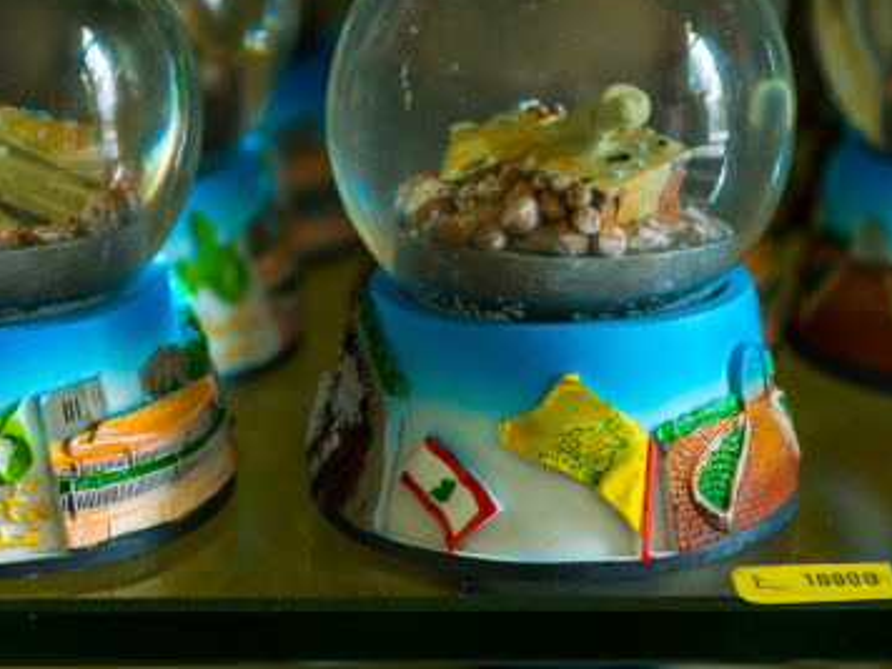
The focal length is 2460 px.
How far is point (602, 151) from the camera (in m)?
0.315
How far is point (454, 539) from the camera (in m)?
0.314
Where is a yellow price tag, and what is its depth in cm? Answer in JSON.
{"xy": [818, 582], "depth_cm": 31.2}
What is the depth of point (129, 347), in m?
0.323
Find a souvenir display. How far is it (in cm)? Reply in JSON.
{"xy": [560, 244], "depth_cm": 31.1}
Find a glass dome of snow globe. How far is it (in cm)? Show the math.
Position in the image: (560, 108)
Edges: (329, 129), (790, 88)
Size in pixels = √((790 - 329)² + (129 - 88)²) = 463 px
Actual size ≈ 6.0 cm
Distance from the camera = focal length · actual size / size in pixels = 2460 · 6.0 / 463 = 31.9 cm
